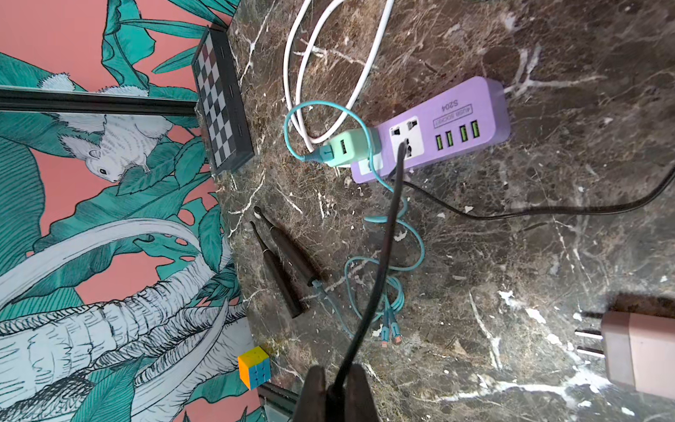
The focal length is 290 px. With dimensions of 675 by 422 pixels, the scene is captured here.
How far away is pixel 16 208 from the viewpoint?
56.0cm

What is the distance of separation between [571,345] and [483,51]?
0.235 m

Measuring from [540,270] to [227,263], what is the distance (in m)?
0.733

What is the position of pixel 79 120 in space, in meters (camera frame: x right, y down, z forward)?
(-0.605, -0.198, 0.661)

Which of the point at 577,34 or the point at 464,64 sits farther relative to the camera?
the point at 464,64

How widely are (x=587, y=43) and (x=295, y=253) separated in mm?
415

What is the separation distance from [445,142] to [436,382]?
0.835ft

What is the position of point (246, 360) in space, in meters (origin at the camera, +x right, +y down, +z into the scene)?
(-0.212, 0.323, 0.658)

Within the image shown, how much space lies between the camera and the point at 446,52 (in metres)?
0.270

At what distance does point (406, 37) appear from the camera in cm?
29.7

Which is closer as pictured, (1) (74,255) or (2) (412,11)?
(2) (412,11)

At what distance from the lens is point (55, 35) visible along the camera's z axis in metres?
0.511

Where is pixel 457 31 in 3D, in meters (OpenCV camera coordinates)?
(0.106, -0.149, 0.261)

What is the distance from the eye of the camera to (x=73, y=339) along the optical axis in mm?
566

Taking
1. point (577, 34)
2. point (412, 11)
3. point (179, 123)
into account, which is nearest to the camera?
point (577, 34)

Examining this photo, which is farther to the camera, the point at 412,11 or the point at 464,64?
the point at 412,11

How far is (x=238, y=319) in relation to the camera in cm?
77.5

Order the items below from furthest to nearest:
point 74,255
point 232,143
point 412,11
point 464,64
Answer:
1. point 74,255
2. point 232,143
3. point 412,11
4. point 464,64

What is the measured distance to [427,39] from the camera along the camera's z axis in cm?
28.2

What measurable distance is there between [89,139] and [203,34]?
0.367 m

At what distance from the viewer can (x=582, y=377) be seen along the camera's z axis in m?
0.231

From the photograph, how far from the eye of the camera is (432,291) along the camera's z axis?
32.0 cm

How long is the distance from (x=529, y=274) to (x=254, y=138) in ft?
1.616
